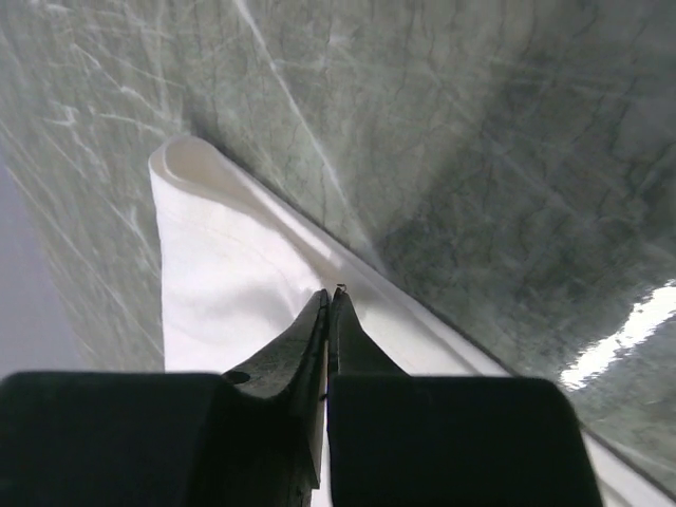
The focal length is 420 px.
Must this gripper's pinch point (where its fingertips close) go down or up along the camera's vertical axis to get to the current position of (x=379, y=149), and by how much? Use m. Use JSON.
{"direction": "up", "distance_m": 0.048}

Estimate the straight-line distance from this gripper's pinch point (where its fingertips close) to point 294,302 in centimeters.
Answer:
3.3

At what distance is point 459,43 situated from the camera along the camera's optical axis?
0.095 m

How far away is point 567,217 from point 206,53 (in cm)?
12.9

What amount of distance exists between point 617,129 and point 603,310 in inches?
1.77

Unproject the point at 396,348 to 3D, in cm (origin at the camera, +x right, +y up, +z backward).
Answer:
(1.9, -3.6, -15.4)

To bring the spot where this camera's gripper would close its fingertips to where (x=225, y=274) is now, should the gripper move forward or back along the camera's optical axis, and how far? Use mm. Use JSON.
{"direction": "forward", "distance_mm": 48}

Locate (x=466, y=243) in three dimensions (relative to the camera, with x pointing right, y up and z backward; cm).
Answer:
(3.4, 0.2, -11.9)

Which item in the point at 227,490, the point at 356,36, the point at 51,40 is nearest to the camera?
the point at 227,490

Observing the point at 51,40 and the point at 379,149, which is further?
the point at 51,40

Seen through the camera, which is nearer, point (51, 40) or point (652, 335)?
point (652, 335)

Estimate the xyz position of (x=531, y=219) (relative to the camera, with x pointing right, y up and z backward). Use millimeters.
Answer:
(47, 8, -104)

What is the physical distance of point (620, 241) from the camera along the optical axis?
9.4 cm

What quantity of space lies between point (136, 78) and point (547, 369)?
0.196 m

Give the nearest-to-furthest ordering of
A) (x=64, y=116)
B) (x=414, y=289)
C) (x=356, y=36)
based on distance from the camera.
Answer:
(x=356, y=36) < (x=414, y=289) < (x=64, y=116)

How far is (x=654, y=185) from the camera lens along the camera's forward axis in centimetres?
8.5

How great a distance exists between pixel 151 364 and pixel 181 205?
0.254 meters

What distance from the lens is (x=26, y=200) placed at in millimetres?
373

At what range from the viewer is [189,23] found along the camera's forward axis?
0.477ft

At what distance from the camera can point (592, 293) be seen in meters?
0.103

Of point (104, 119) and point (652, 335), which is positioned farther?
point (104, 119)

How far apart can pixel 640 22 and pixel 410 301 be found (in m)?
0.094

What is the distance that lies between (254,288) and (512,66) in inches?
5.50

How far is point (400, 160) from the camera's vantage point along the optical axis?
119 mm

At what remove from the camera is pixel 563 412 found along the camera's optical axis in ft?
0.104

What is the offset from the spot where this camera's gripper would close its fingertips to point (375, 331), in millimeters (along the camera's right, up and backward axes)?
(16, -11, -7)

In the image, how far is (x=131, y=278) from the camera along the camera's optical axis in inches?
11.78
